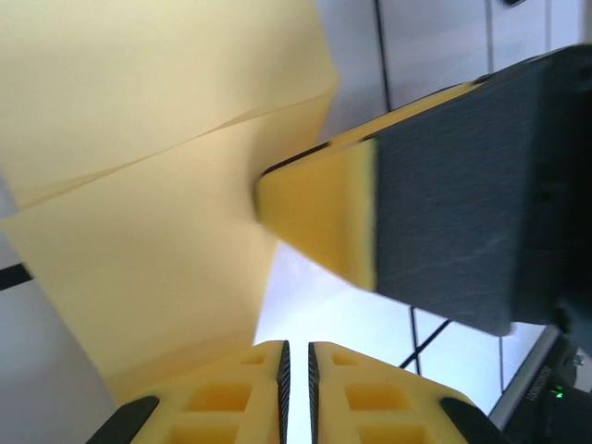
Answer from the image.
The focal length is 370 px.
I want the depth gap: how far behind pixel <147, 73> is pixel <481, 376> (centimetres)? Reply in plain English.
Looks like 15.3 centimeters.
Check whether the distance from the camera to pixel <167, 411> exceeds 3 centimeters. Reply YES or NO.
YES.
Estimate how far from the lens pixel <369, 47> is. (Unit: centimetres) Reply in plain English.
It's about 13.5 centimeters away.
